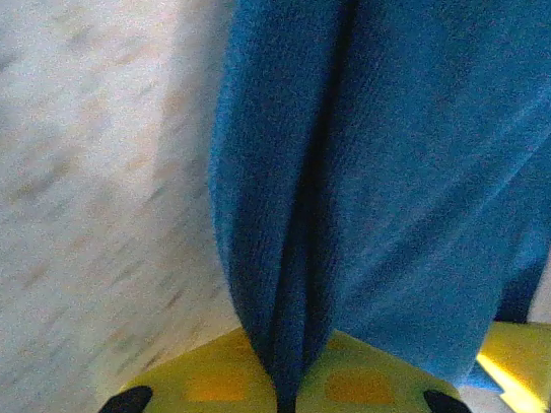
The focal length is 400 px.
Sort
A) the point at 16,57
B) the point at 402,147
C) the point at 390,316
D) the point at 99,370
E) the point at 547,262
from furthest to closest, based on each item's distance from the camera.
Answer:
the point at 547,262 → the point at 390,316 → the point at 402,147 → the point at 99,370 → the point at 16,57

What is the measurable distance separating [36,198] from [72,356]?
0.092 ft

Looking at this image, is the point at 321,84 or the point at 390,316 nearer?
the point at 321,84

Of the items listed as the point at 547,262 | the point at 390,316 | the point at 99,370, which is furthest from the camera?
the point at 547,262

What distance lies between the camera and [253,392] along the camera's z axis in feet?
0.206

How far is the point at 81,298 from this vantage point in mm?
62

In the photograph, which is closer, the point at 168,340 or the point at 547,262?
the point at 168,340

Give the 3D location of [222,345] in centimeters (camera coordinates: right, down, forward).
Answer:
(-1.0, 2.7, 7.8)

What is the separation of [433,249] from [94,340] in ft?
0.321

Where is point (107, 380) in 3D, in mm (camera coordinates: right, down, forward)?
(-30, 31, 70)

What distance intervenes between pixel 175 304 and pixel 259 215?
0.076 feet

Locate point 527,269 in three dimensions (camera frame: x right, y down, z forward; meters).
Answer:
(0.120, 0.030, 0.185)

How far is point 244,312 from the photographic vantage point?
7.8 centimetres

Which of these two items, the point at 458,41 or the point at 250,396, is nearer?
the point at 250,396

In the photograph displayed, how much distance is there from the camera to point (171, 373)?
6.8 centimetres

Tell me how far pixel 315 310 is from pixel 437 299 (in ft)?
0.280

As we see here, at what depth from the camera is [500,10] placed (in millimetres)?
104

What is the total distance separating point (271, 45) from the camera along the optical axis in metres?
0.065

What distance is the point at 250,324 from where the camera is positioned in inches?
3.06

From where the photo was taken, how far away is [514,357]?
0.174m

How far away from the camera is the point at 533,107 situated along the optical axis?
0.135 meters

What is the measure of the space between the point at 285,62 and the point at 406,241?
70mm

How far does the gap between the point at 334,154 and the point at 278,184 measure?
0.014 metres
